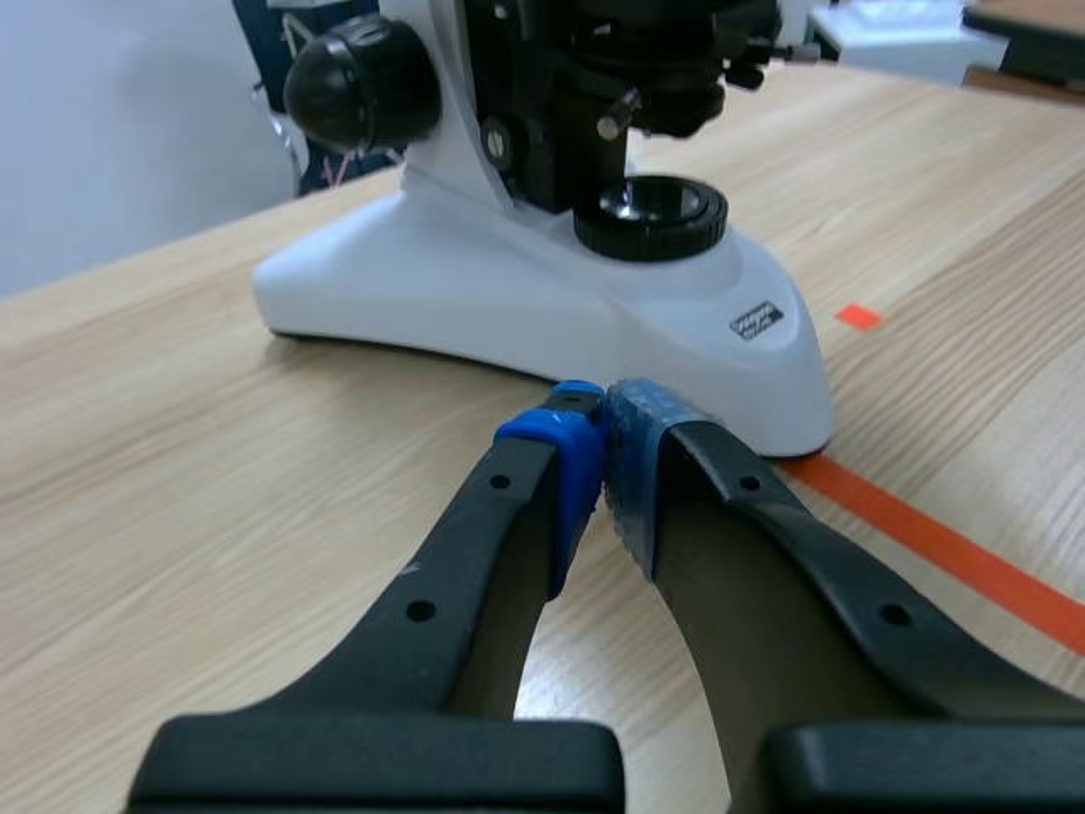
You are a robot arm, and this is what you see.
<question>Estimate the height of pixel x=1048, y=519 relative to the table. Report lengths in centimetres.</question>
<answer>0.0 cm</answer>
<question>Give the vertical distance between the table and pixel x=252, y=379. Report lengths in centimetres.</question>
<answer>0.0 cm</answer>
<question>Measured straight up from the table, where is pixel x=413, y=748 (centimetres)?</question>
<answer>16.1 cm</answer>
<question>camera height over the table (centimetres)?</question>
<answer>20.5 cm</answer>
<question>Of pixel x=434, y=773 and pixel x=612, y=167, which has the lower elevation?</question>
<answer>pixel x=612, y=167</answer>
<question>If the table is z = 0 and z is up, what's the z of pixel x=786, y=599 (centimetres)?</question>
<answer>13.8 cm</answer>
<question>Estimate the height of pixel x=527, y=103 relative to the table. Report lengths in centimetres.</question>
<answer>12.3 cm</answer>
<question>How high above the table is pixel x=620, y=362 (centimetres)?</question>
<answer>3.9 cm</answer>
